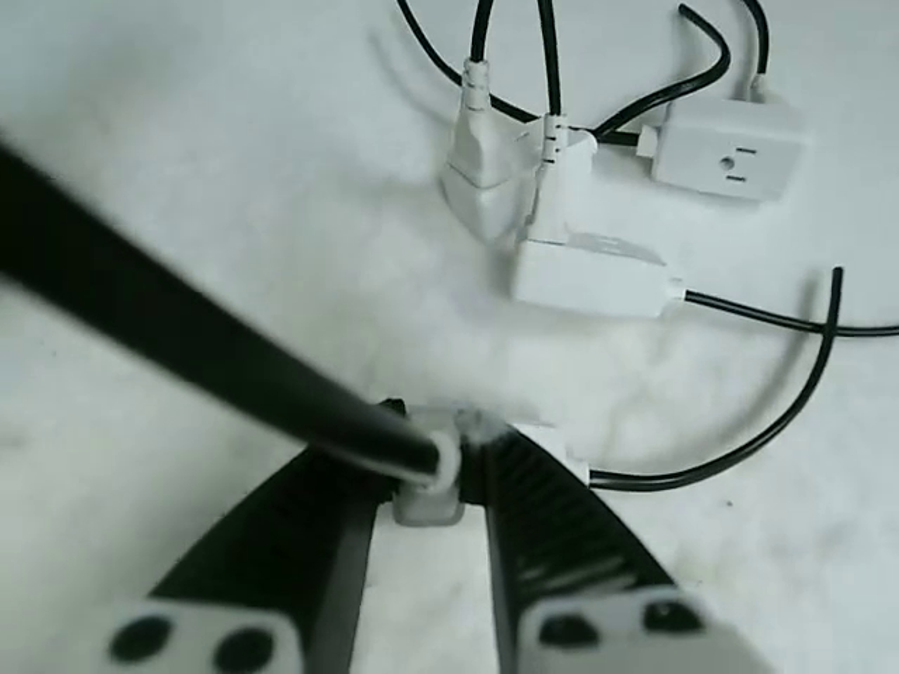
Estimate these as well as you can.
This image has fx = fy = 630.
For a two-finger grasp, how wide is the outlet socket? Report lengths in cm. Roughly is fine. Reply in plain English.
About 3 cm.
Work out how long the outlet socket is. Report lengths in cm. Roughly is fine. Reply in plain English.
It's 5 cm long.
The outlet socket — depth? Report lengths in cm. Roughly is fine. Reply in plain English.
About 23 cm.
